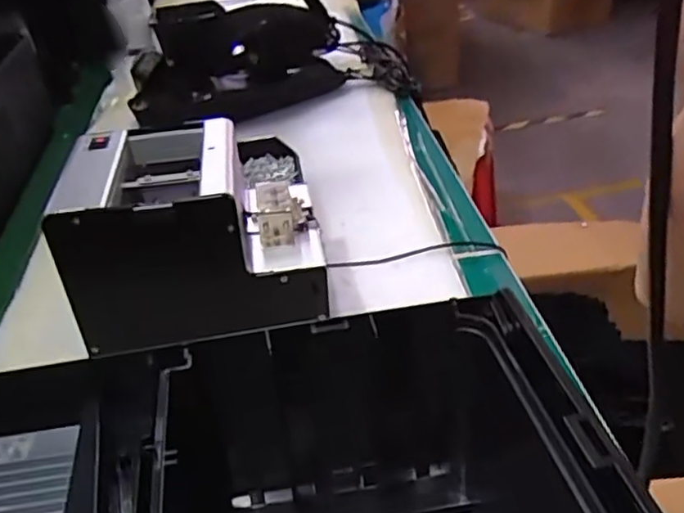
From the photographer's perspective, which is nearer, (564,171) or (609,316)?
(609,316)

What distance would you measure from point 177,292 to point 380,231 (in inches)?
9.44

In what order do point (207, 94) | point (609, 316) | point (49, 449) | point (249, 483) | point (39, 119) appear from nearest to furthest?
point (49, 449), point (249, 483), point (207, 94), point (39, 119), point (609, 316)

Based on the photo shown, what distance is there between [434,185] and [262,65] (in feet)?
1.05

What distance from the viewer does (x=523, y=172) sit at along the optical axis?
2083mm

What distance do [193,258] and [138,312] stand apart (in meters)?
0.06

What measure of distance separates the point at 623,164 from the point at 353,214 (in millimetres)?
1667

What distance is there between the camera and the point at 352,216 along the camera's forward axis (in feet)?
2.08

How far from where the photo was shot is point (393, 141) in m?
0.78

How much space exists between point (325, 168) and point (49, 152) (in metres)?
0.42

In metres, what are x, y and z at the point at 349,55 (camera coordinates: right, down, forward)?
(0.010, -0.288, 0.932)

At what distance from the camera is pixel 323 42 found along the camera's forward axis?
0.91 metres

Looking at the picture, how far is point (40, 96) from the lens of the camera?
0.92 metres

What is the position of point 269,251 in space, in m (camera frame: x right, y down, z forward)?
(-0.052, -0.004, 0.463)

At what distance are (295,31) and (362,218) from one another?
37.1 cm

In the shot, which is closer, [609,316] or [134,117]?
[134,117]

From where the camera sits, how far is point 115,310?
1.432 ft

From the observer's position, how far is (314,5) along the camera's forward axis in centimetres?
87.0

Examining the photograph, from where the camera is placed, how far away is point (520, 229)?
3.960ft

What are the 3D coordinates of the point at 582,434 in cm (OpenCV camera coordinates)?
(8.5, 6.3, 23.7)

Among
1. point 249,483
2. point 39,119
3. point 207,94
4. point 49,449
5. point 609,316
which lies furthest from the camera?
point 609,316

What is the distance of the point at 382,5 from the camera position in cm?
235.3

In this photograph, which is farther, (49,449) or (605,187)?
(605,187)
